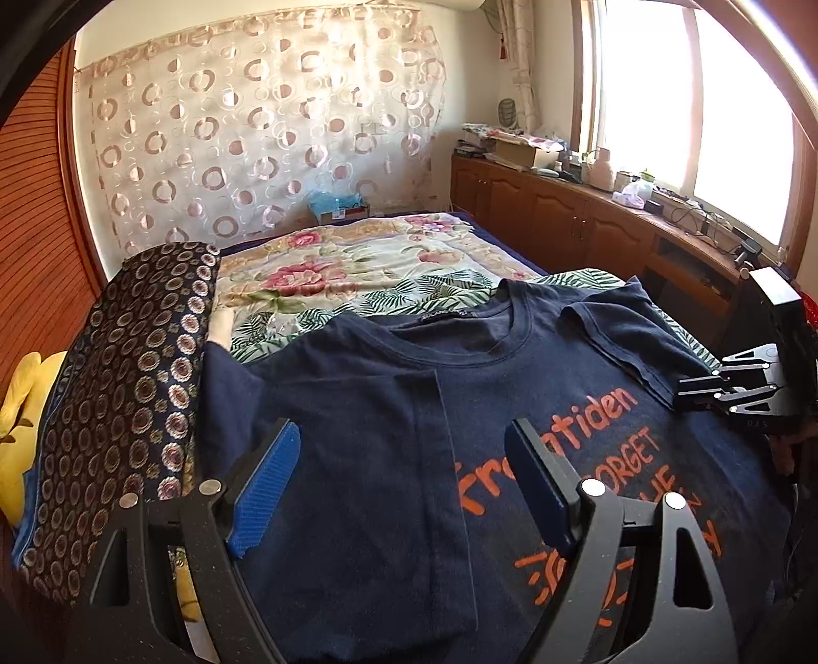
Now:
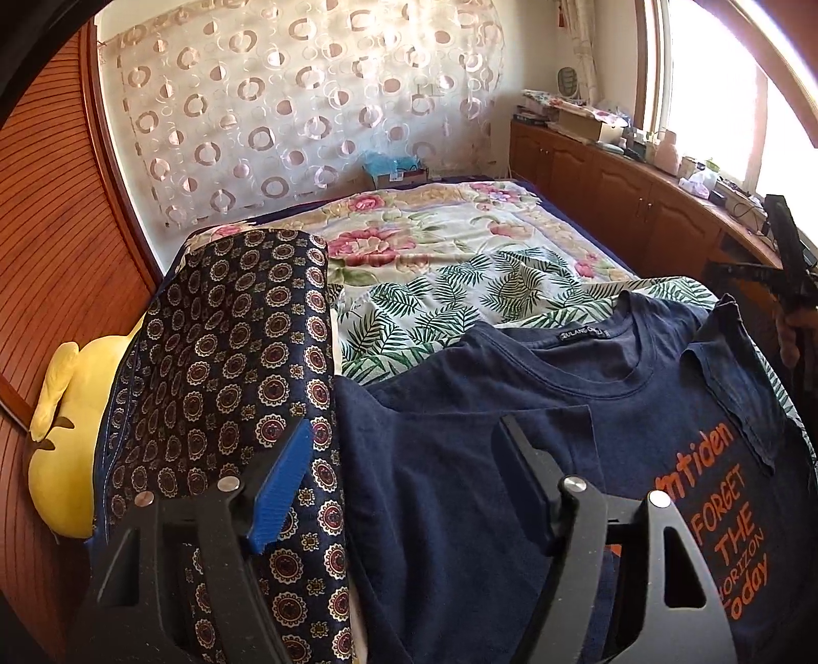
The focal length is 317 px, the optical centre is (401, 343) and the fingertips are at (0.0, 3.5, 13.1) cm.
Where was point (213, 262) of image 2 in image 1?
[132, 275]
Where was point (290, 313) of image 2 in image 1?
[172, 311]
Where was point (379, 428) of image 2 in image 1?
[245, 394]
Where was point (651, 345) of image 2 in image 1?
[527, 322]
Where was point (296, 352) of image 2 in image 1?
[171, 337]
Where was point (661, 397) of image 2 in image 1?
[533, 365]
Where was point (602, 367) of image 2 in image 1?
[464, 341]
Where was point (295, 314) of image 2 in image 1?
[176, 311]
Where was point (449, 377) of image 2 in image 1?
[308, 353]
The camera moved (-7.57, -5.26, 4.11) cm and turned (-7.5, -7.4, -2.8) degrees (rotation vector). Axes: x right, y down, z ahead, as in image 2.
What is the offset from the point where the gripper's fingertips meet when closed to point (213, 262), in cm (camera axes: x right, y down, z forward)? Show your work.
Match in image 1: (132, 275)
Lens distortion: too large to triangulate
Estimated depth ≈ 18.2 cm
Right of the camera ≈ -12.7 cm
Down from the camera ≈ -5.5 cm
From the fingertips = (right, down, depth) - fingertips = (-12.7, -5.5, 18.2) - (0.0, 3.5, 13.1) = (-12.7, -9.0, 5.1) cm
Between the fingers? no
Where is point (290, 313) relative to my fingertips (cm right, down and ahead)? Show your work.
Match in image 1: (172, 311)
Lens distortion: too large to triangulate
Estimated depth ≈ 16.1 cm
Right of the camera ≈ -5.9 cm
Down from the camera ≈ -1.6 cm
From the fingertips = (right, down, depth) - fingertips = (-5.9, -1.6, 16.1) - (0.0, 3.5, 13.1) = (-5.9, -5.1, 3.0) cm
Between the fingers? no
